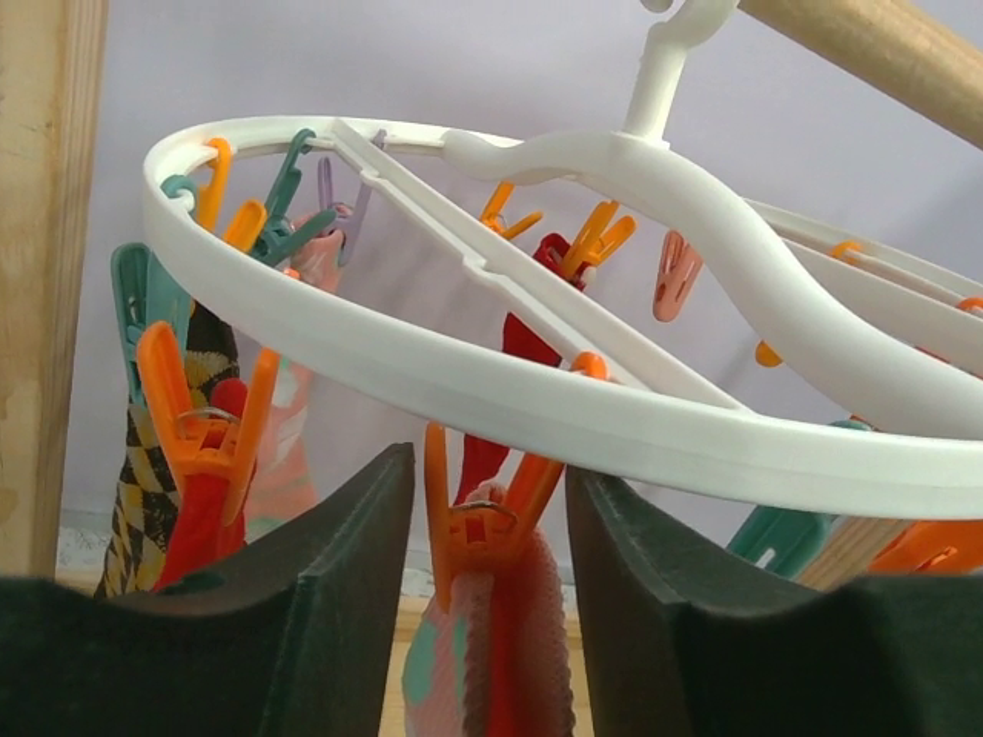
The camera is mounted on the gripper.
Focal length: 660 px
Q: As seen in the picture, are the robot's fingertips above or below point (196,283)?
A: below
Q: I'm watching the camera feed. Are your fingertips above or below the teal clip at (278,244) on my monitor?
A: below
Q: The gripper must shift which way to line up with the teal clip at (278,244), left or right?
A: left
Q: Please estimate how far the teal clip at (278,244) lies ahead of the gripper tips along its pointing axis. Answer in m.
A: approximately 0.10 m
